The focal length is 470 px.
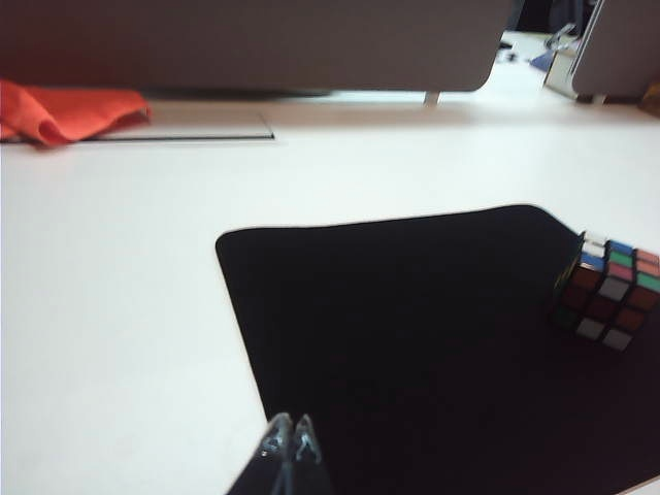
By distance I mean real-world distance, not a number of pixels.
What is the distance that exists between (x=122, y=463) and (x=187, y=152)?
38.0cm

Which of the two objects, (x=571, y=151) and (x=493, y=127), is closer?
(x=571, y=151)

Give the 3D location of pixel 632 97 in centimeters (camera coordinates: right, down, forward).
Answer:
(61.9, -31.9, 99.0)

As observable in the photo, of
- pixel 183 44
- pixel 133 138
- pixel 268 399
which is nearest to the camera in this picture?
pixel 268 399

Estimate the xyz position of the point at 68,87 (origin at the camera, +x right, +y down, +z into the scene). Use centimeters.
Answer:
(-34.5, -20.6, 60.0)

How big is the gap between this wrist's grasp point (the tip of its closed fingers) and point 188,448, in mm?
183

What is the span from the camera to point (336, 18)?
2.159 feet

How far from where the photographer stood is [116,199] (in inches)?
17.19

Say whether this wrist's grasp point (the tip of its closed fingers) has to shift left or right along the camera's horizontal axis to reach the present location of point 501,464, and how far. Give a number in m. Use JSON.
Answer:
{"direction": "right", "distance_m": 0.100}

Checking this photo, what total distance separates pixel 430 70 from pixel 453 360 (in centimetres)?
58.1

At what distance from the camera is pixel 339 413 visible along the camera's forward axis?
275 mm

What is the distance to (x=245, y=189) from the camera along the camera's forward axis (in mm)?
486

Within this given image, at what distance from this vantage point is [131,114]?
60.7 cm

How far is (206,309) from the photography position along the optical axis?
1.099ft

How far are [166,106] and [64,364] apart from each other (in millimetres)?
458

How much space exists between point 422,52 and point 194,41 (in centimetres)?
34.5

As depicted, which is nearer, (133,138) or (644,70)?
(133,138)

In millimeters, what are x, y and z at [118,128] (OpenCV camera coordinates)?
(-266, -145, 567)

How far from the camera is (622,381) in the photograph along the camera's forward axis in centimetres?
32.7

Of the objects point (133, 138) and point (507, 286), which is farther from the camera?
point (133, 138)

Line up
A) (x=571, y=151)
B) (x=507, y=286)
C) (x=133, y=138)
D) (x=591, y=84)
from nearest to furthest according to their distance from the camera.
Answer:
1. (x=507, y=286)
2. (x=133, y=138)
3. (x=571, y=151)
4. (x=591, y=84)

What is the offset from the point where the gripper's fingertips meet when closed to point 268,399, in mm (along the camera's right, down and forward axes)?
(-32, 51, 182)

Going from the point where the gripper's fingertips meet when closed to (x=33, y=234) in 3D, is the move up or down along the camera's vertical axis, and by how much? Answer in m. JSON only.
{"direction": "up", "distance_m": 0.049}

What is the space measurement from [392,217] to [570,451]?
0.874ft

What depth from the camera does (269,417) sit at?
26.9 centimetres

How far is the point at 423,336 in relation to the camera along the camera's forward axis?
33.5 centimetres

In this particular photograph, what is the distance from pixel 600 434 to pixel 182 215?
1.199ft
